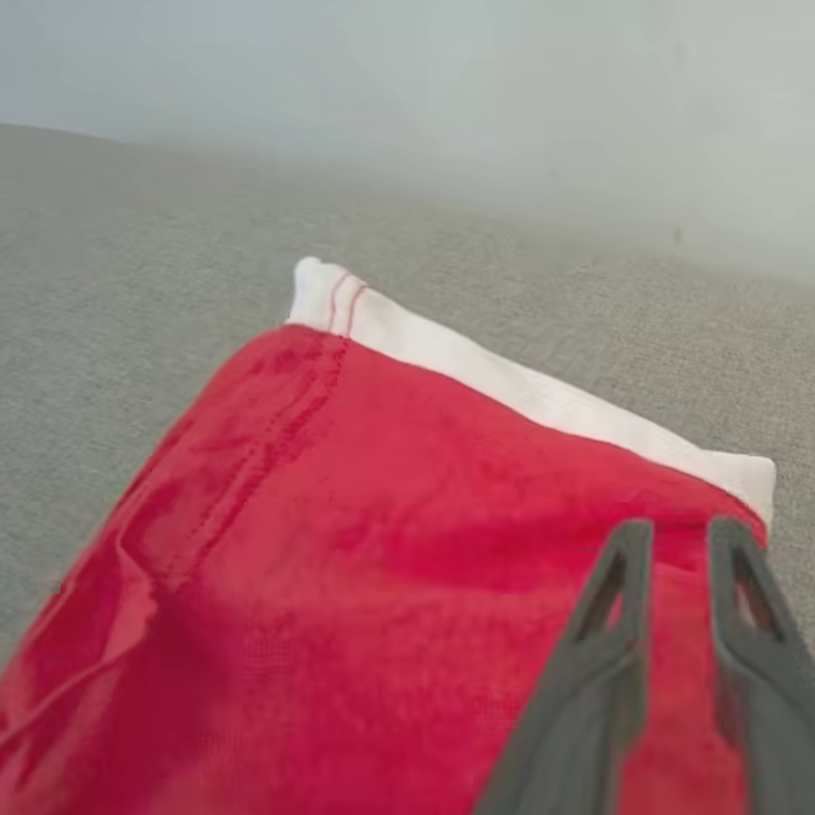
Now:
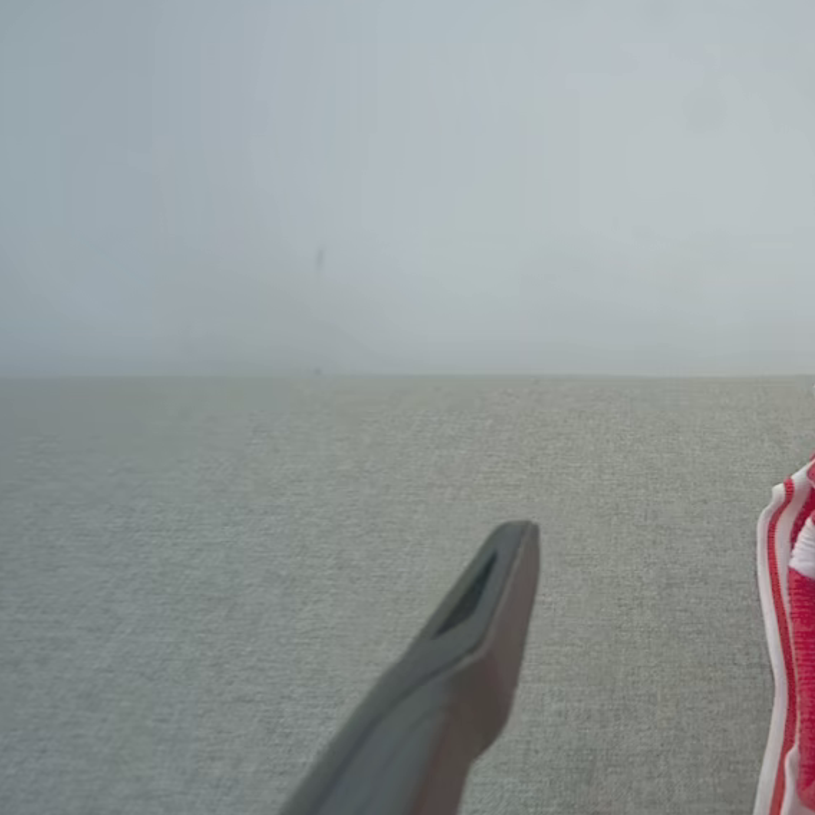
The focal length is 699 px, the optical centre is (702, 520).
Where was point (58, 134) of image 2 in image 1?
out of view
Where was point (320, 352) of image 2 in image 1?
[712, 218]
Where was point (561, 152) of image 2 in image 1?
out of view
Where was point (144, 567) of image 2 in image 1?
hidden
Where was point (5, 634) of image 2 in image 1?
hidden
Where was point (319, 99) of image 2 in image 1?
out of view
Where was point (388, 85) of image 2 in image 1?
out of view
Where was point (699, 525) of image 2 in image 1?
out of view
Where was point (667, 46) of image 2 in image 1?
out of view
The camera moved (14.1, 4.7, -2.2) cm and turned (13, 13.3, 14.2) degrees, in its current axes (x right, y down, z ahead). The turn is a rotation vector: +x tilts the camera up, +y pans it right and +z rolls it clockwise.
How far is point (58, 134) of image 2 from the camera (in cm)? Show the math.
Match in image 1: out of view, so can't triangulate
Estimated depth ≈ 41.4 cm
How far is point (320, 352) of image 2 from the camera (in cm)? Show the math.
Match in image 1: (712, 218)
Lens distortion: small
Without the rotation = (712, 218) rotated by (-13, -13.3, -14.2) degrees = (499, 411)
Parallax in x = 499 - 320 = 179 px
Pixels from centre = 499 - 702 = -203 px
Depth = (focal length * move right - pixels from centre * move ahead) / parallax = (699 * 14.1 - (-203) * (-2.2)) / 179 = (9855.9 - 446.6) / 179 = 9409.3 / 179 = 52.6 cm
